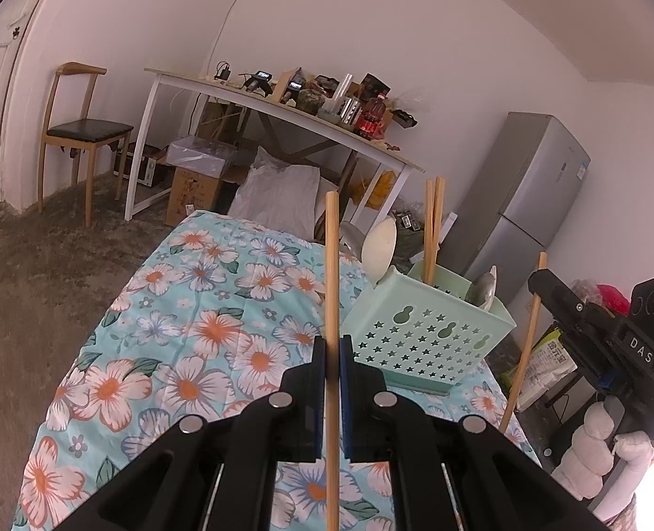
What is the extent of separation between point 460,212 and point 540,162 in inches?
33.06

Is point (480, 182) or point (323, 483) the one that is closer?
point (323, 483)

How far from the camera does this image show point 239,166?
1.44 metres

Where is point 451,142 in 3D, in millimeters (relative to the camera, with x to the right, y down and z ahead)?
(1008, -1015, 2046)

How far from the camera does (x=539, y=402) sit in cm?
131.3

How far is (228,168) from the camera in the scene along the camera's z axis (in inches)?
53.18

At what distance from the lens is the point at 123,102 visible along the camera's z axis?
3.938 feet

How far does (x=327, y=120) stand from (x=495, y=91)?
178.2 centimetres

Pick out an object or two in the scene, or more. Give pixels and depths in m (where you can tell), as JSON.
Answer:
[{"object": "floral tablecloth", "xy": [200, 314], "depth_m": 0.267}, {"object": "wooden chopstick", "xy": [332, 267]}, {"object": "wooden chair", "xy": [83, 131]}, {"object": "mint green utensil basket", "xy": [424, 337], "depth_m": 0.283}, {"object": "grey fridge", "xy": [532, 201], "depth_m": 1.632}, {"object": "metal spoon", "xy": [485, 288], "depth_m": 0.279}]

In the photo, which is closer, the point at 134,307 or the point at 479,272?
the point at 134,307

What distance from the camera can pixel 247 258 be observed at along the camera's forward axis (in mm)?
379

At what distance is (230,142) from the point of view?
5.866ft

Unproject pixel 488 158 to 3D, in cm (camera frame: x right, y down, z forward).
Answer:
(135.5, -91.6, 203.1)

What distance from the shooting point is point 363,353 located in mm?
293

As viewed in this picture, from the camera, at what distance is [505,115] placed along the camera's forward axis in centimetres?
188.6

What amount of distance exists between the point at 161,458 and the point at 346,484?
0.639ft

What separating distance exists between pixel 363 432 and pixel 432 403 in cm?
29.9
